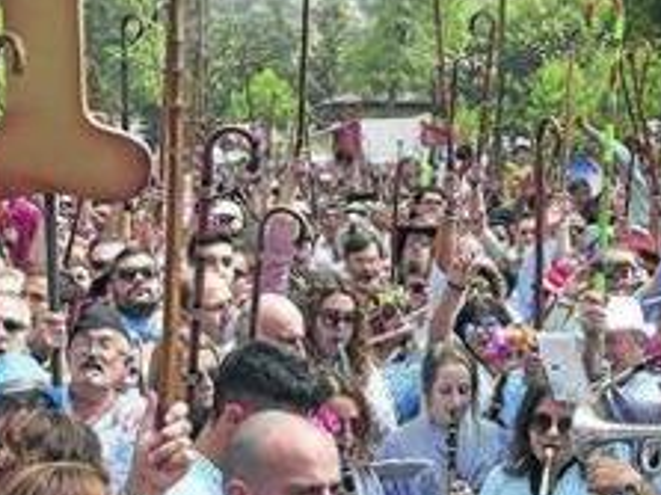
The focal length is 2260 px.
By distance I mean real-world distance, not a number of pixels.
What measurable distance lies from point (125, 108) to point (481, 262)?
357 cm

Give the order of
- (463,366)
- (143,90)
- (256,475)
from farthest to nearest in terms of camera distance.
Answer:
(143,90) > (463,366) > (256,475)

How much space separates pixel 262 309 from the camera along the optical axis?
828 centimetres

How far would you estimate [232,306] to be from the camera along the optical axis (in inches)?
389

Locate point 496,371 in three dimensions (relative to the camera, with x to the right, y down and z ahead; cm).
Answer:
(66, 50, 902)

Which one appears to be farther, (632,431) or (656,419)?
(656,419)

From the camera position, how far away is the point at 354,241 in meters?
11.3

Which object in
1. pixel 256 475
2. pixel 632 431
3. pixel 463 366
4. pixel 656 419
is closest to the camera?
pixel 256 475

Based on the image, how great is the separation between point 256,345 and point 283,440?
1.39 m

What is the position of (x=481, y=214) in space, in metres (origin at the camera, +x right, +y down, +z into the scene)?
(0.91, -0.20, 13.63)

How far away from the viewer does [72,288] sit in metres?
11.1

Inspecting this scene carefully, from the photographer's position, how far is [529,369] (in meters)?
7.91

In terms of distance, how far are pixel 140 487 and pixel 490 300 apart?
5989mm

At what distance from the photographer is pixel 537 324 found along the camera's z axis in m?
9.98

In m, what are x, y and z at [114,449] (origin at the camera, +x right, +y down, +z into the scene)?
(-0.68, 0.63, 7.09)

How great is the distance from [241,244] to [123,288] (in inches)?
190

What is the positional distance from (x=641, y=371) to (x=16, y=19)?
240 cm

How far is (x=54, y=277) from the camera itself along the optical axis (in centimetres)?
796

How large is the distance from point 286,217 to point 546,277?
1.80 metres

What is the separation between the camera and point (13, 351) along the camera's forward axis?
26.7ft

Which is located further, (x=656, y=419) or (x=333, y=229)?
(x=333, y=229)

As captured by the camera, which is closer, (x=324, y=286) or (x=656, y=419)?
(x=656, y=419)

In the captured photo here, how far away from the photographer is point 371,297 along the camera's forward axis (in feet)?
32.6
